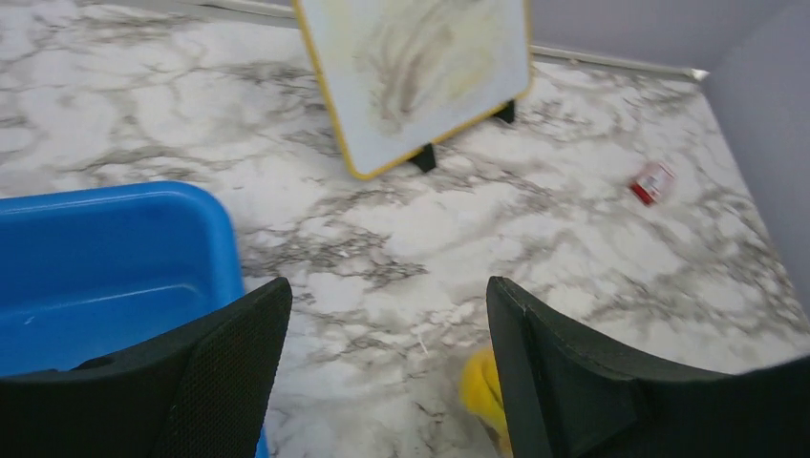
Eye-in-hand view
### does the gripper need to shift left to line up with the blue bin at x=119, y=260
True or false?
True.

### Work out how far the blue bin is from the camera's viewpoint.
12.5 inches.

